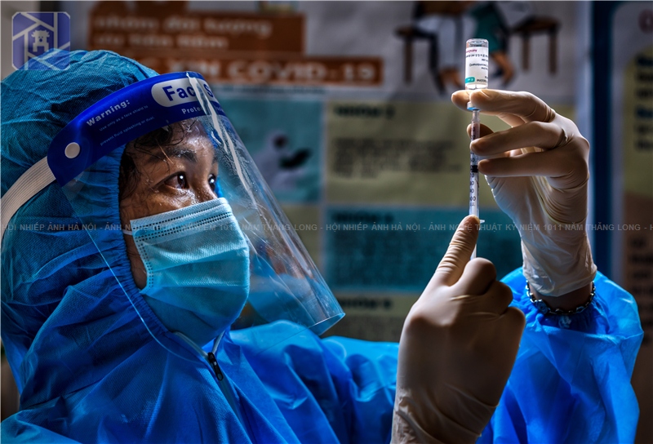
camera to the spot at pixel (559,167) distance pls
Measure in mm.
530 mm
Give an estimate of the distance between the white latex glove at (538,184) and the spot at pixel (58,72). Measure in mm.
388 mm
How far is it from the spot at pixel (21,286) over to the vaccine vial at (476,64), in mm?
386 mm
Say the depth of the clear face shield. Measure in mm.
530 mm
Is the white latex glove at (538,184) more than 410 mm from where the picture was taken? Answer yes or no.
yes
